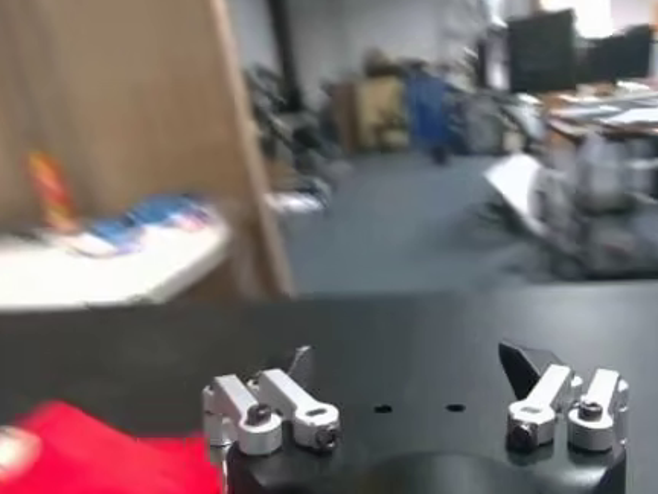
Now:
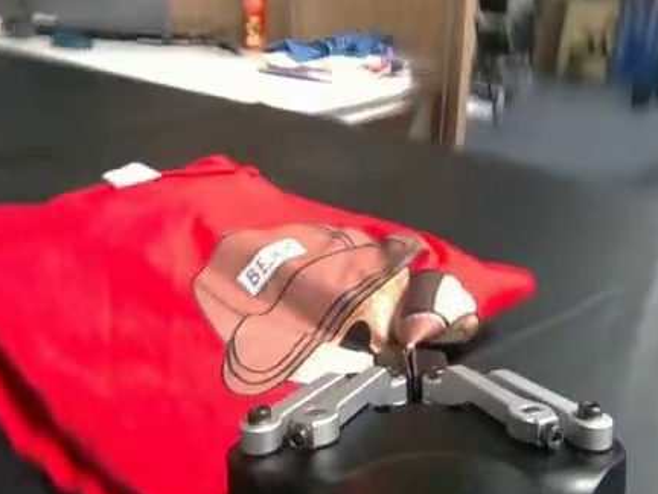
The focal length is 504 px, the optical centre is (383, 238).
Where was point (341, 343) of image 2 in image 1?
out of view
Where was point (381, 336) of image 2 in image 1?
out of view
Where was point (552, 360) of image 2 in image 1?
out of view
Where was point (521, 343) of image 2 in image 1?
out of view
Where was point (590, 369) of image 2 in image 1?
out of view
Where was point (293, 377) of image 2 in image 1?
out of view
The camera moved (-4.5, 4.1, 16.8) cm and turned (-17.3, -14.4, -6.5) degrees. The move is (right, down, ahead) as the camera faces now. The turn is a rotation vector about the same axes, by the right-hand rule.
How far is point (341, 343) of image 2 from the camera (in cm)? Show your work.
Match in image 1: out of view, so can't triangulate
Estimated depth ≈ 25.3 cm
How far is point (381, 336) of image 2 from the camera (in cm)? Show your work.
Match in image 1: out of view, so can't triangulate
Estimated depth ≈ 24.8 cm
